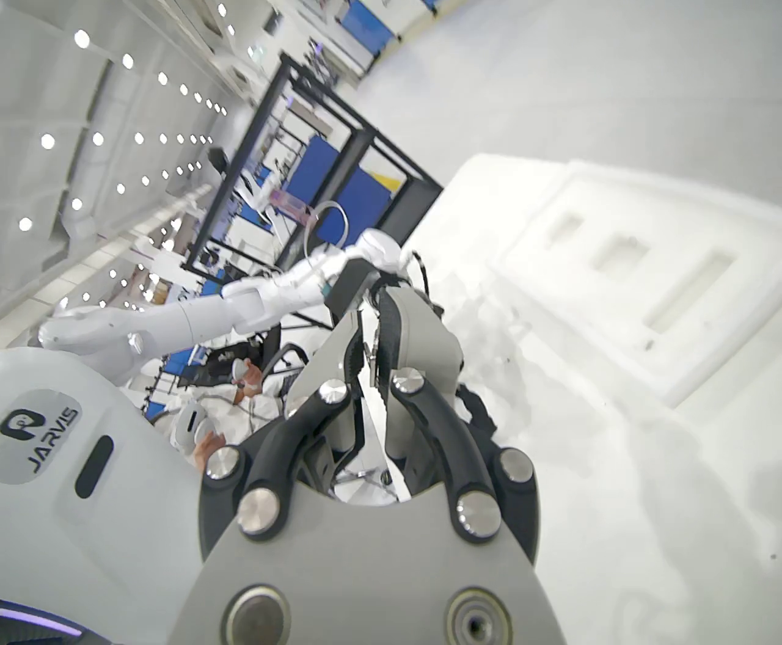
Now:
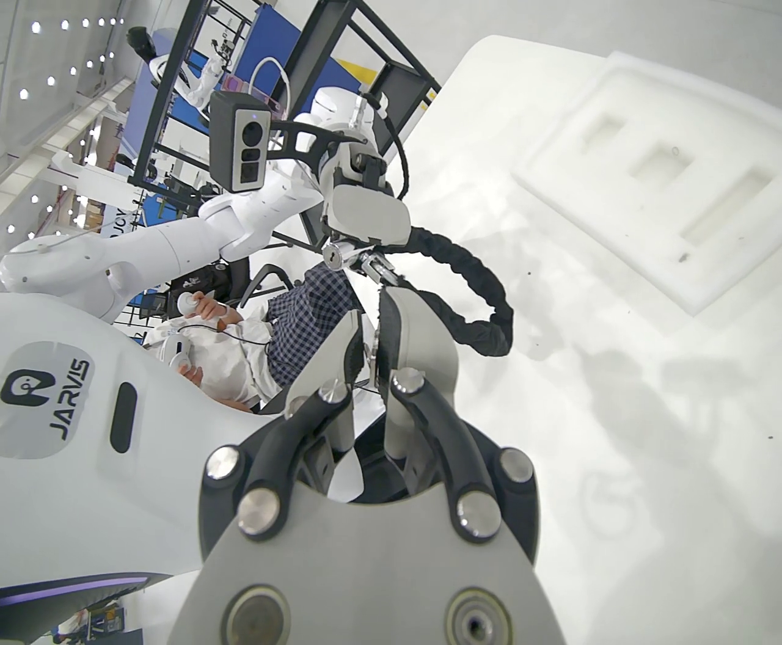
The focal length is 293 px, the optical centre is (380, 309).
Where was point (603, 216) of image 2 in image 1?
[568, 305]
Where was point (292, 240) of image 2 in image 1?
[315, 322]
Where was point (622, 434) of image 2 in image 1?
[604, 549]
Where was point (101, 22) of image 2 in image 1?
[193, 138]
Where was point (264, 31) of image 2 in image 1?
[313, 151]
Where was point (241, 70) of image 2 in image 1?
[293, 181]
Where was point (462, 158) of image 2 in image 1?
[453, 253]
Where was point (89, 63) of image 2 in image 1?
[179, 170]
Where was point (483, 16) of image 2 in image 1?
[496, 135]
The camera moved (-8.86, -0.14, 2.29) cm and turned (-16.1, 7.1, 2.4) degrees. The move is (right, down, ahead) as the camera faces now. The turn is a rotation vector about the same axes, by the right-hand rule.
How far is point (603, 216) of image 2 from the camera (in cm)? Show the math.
Match in image 1: (568, 305)
Lens distortion: too large to triangulate
Depth by eye ≈ 34.5 cm
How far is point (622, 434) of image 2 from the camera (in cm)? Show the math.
Match in image 1: (604, 549)
Lens distortion: too large to triangulate
Depth by eye ≈ 31.6 cm
